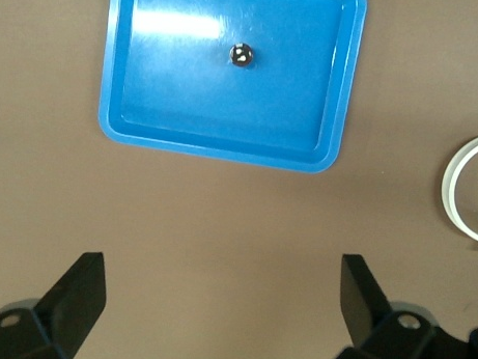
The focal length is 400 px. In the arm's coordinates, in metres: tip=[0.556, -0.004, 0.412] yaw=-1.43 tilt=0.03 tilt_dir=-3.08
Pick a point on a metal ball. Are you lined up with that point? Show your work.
Metal ball: at (242, 55)
Where the gripper would land: (241, 134)
Gap right in the image ≈ 0.003 m
Gap up in the image ≈ 0.109 m
Image right, in the arm's axes = (cos(yaw), sin(yaw)) = (cos(-1.43), sin(-1.43)) = (0.140, -0.990)
Image up, in the arm's axes = (-sin(yaw), cos(yaw)) = (0.990, 0.140)
Move = gap right * image right + gap up * image up = 0.003 * (0.140, -0.990) + 0.109 * (0.990, 0.140) = (0.108, 0.012) m
Target = tip + move = (0.556, -0.004) + (0.108, 0.012) = (0.664, 0.008) m
Distance to move = sqrt(0.108^2 + 0.012^2) = 0.109 m
Lined up (within 0.02 m)? 0.109 >= 0.02, so no
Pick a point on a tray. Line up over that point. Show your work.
Tray: at (172, 89)
Where the gripper would land: (241, 134)
Gap right in the image ≈ -0.097 m
Gap up in the image ≈ 0.066 m
Image right, in the arm's axes = (cos(yaw), sin(yaw)) = (cos(-1.43), sin(-1.43)) = (0.140, -0.990)
Image up, in the arm's axes = (-sin(yaw), cos(yaw)) = (0.990, 0.140)
Move = gap right * image right + gap up * image up = -0.097 * (0.140, -0.990) + 0.066 * (0.990, 0.140) = (0.052, 0.105) m
Target = tip + move = (0.556, -0.004) + (0.052, 0.105) = (0.608, 0.101) m
Distance to move = sqrt(0.052^2 + 0.105^2) = 0.117 m
Lined up before the move (within 0.02 m)? 0.117 >= 0.02, so no
